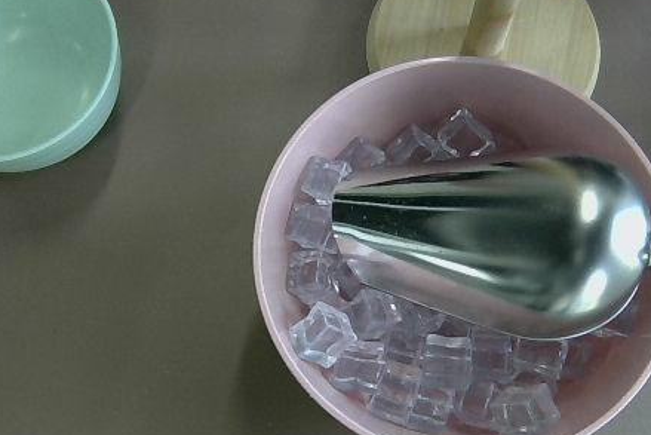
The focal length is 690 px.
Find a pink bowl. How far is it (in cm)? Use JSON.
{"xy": [527, 106], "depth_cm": 35.5}
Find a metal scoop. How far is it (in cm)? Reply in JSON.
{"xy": [536, 247], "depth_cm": 30.1}
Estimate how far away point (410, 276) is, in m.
0.328
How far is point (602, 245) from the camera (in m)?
0.298
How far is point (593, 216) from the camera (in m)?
0.297
